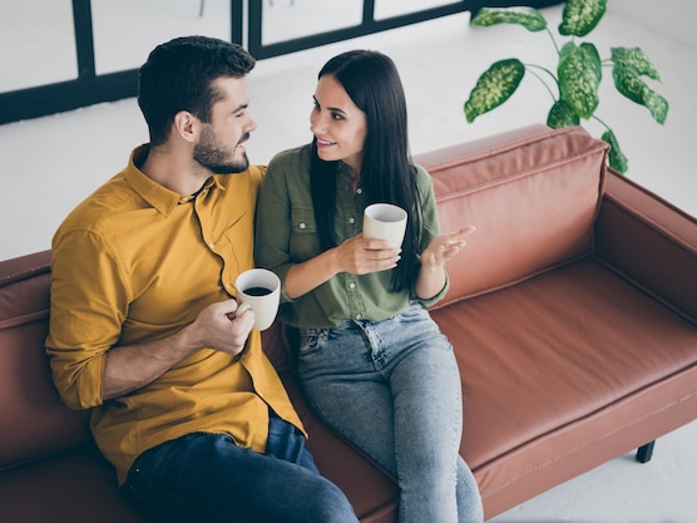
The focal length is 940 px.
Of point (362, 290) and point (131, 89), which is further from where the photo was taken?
point (131, 89)

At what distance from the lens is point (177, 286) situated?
6.20 feet

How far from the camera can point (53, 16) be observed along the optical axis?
4228 millimetres

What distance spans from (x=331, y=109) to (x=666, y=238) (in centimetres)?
102

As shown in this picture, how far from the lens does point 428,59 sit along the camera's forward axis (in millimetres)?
4927

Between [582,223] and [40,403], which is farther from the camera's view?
[582,223]

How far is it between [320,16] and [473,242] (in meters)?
2.88

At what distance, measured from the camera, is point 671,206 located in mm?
2590

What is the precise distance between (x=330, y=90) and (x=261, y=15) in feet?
9.17

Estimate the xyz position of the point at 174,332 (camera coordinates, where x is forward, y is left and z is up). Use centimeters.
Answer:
(190, 35, -14)

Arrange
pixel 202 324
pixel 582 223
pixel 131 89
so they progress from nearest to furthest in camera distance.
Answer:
pixel 202 324, pixel 582 223, pixel 131 89

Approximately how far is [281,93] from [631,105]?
5.57 ft

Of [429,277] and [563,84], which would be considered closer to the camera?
[429,277]

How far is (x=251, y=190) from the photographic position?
2.07 metres

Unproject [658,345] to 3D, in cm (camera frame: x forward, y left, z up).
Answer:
(238, -78, -21)

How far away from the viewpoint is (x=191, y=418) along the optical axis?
6.15 feet

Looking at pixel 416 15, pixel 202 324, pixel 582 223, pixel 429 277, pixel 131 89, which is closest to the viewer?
pixel 202 324

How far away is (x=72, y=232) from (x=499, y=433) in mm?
1017

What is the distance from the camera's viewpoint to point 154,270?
6.09 feet

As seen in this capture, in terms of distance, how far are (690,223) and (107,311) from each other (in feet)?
5.14

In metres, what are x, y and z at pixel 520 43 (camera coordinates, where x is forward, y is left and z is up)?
(5.14, -0.94, 1.19)

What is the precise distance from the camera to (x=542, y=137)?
8.61 feet

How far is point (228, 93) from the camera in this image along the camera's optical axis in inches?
75.3
